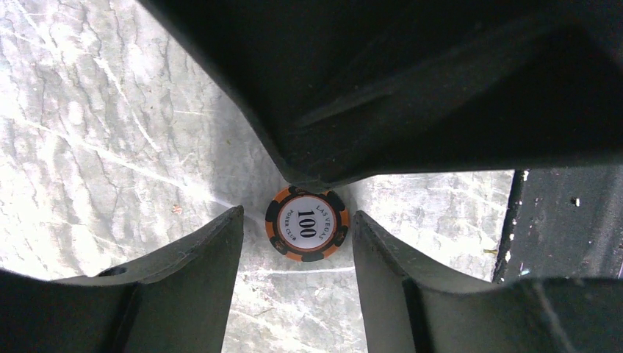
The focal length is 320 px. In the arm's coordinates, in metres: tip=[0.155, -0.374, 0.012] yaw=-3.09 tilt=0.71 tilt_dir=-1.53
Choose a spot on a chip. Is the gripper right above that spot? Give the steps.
Chip: pixel (308, 220)
Where the gripper would land: (297, 214)
Gap right in the picture ≈ 0.006 m
Gap up in the picture ≈ -0.003 m
Picture right, in the arm's axes = (cos(yaw), sin(yaw)) = (cos(-3.09), sin(-3.09)) = (-0.999, -0.052)
Picture up, in the arm's axes = (-sin(yaw), cos(yaw)) = (0.052, -0.999)
Move = gap right * picture right + gap up * picture up = 0.006 * (-0.999, -0.052) + (-0.003) * (0.052, -0.999) = (-0.006, 0.003) m
Target = tip + move = (0.155, -0.374) + (-0.006, 0.003) = (0.149, -0.371) m
Length of the move = sqrt((-0.006)^2 + 0.003^2) = 0.007 m
Lined up (within 0.02 m)? 0.007 < 0.02, so yes
